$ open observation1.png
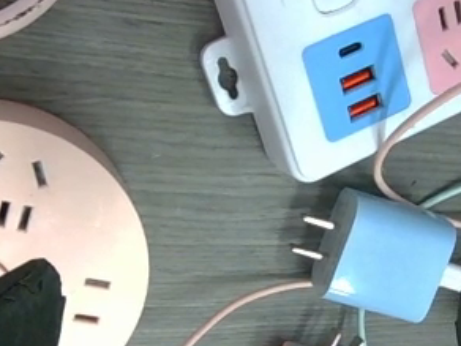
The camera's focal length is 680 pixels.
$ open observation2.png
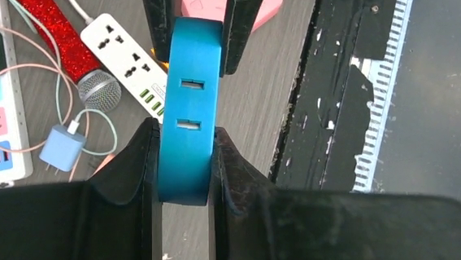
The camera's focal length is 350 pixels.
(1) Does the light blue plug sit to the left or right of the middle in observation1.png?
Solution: Right.
